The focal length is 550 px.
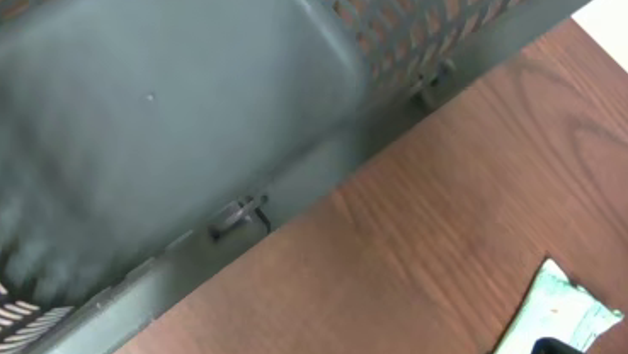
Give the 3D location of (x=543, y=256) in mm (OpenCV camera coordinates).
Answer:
(221, 77, 566)

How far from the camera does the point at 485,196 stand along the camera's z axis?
56.5 centimetres

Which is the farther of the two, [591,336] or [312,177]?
[591,336]

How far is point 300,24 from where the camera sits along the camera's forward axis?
21.27 inches

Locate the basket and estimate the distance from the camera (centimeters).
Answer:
(128, 125), 47.4 centimeters

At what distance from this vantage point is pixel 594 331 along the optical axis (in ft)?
1.827

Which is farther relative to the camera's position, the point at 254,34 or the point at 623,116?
the point at 623,116

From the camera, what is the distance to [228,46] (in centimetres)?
51.6

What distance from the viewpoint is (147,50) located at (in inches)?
19.46

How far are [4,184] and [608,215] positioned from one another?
0.578 meters

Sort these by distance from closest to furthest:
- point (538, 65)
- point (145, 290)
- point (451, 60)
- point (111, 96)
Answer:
1. point (145, 290)
2. point (451, 60)
3. point (111, 96)
4. point (538, 65)

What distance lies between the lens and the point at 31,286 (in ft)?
1.391

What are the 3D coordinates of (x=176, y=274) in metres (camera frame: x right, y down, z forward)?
(-0.052, 0.036, 0.201)

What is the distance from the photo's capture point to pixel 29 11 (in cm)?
46.2

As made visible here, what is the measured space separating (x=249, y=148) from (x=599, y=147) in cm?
37.3

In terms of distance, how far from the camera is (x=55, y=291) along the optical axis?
0.428m

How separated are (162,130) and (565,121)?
41.7cm

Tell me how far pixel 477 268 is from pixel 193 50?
1.109ft
